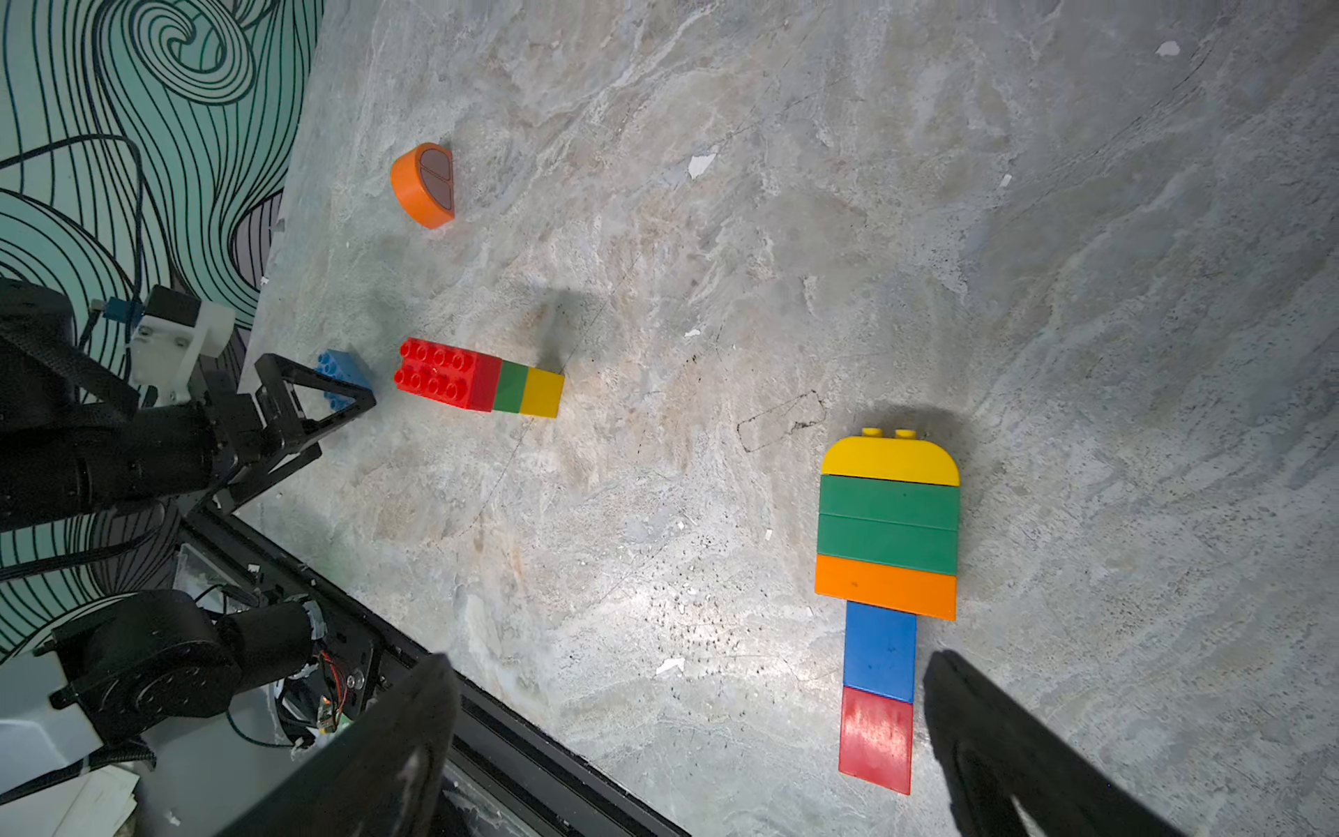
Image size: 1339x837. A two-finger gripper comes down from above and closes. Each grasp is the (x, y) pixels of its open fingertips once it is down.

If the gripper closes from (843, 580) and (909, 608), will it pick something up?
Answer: No

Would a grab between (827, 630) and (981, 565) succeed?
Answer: Yes

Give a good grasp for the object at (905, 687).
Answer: [[803, 576], [974, 609]]

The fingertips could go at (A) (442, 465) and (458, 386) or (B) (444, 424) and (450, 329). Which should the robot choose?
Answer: B

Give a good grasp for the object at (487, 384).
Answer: [[460, 421], [478, 337]]

